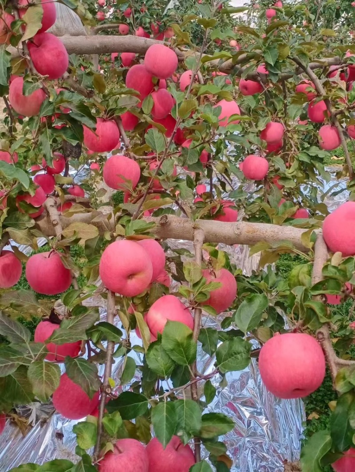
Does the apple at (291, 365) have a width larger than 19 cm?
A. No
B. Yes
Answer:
A
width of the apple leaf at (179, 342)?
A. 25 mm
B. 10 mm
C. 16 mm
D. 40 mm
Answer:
D
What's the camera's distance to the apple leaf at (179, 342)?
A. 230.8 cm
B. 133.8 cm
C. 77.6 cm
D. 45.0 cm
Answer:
C
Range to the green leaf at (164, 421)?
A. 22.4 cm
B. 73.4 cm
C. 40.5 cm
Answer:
B
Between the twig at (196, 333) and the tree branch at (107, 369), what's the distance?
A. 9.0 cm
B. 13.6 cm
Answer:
B
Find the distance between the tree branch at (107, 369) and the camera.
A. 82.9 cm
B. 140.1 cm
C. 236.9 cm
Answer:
A
